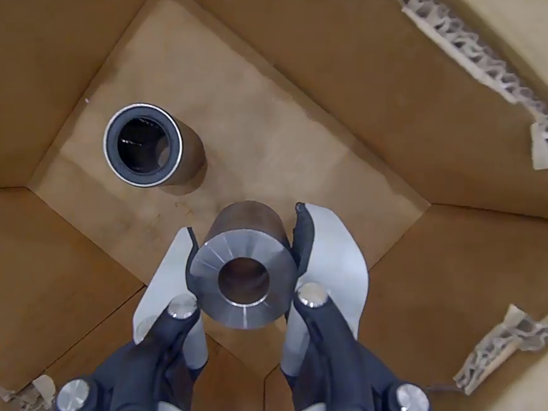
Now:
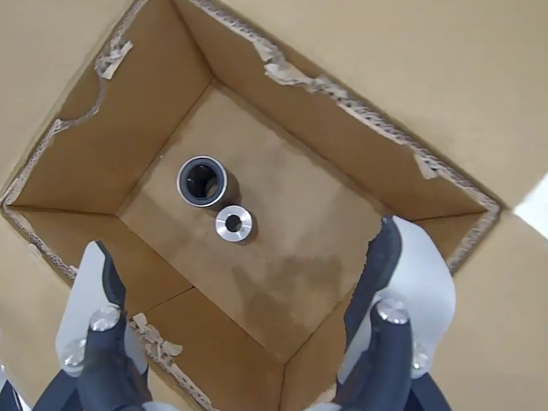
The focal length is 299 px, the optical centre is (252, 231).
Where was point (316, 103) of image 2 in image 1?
[350, 9]
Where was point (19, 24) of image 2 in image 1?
out of view
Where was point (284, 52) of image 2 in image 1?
out of view
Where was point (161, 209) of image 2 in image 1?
[93, 179]
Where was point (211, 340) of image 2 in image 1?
hidden
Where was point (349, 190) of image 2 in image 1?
[358, 158]
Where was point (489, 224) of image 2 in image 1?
out of view
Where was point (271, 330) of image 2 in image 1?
[248, 338]
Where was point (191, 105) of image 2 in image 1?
[128, 19]
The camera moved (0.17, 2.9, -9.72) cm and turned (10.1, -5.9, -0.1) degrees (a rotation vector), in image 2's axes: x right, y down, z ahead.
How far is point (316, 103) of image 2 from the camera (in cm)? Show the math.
In image 1: (350, 9)
Lens distortion: too large to triangulate
Estimated depth ≈ 22.0 cm
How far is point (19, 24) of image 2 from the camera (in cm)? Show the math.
In image 1: out of view, so can't triangulate
Estimated depth ≈ 20.3 cm
